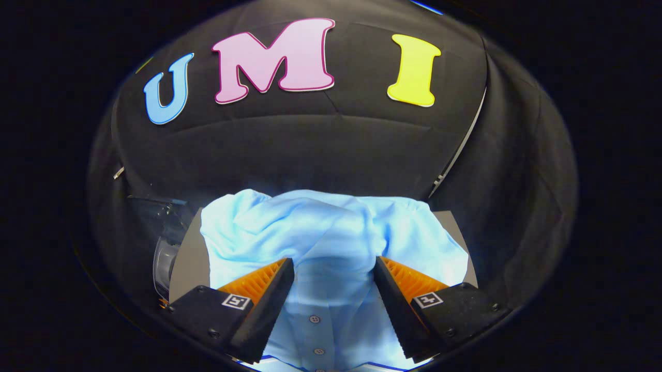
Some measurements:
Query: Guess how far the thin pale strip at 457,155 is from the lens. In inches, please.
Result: approximately 21.0 in
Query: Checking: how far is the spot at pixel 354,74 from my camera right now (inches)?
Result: approximately 13.0 in
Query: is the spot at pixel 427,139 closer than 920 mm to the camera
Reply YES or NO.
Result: YES
